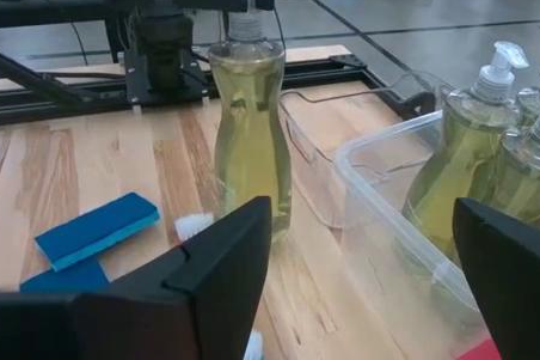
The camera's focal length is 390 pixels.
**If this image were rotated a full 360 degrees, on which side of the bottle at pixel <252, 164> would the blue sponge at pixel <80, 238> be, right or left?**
Left

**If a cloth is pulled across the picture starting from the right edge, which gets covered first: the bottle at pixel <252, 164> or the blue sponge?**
The bottle

